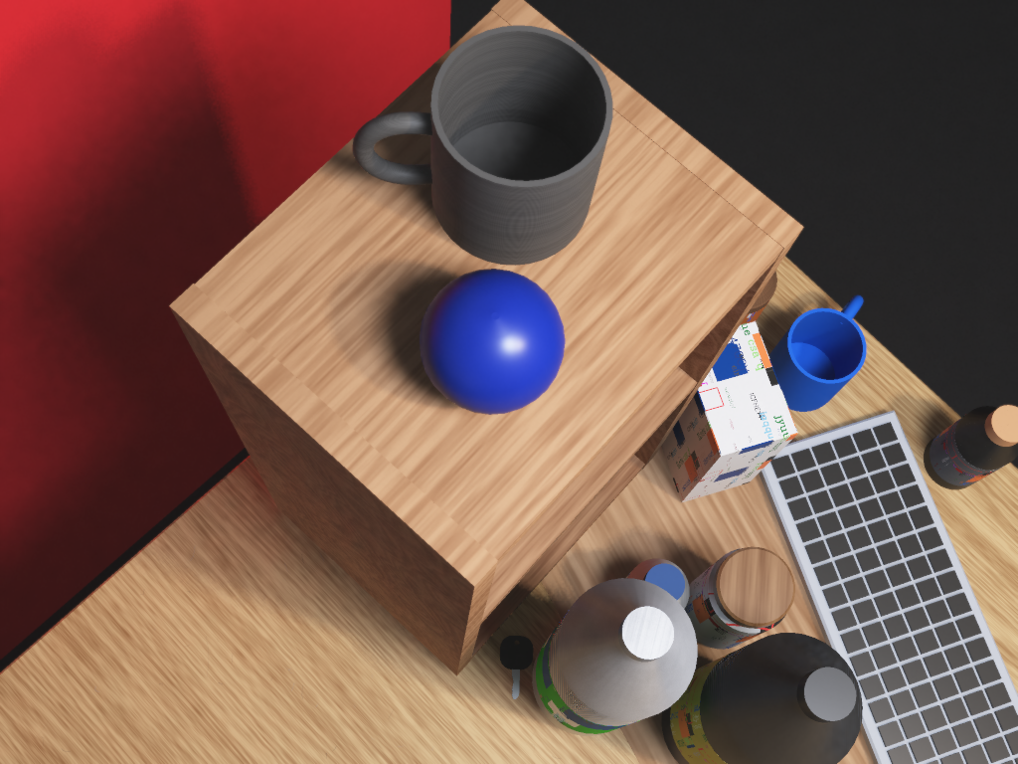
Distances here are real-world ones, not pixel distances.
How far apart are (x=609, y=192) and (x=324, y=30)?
24.63 inches

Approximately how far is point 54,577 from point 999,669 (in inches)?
48.37

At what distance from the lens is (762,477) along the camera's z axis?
1086 mm

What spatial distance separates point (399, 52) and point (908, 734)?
2.698 ft

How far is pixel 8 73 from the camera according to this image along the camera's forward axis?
2.974 feet

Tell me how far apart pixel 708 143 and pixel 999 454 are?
3.995 feet

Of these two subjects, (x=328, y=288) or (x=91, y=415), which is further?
(x=91, y=415)

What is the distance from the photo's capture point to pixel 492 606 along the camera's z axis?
809 millimetres

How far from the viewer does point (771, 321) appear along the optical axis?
1.137 metres

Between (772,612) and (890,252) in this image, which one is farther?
(890,252)

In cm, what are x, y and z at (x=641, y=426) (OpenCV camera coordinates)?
(8.8, 2.9, 85.0)

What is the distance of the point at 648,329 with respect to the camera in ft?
2.075

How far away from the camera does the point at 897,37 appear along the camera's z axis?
222.4 cm

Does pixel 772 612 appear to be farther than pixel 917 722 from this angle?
No

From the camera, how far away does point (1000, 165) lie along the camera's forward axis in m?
2.158

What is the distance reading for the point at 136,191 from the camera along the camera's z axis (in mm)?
1155

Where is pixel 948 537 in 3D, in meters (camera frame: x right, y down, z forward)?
(0.366, 0.130, 1.072)
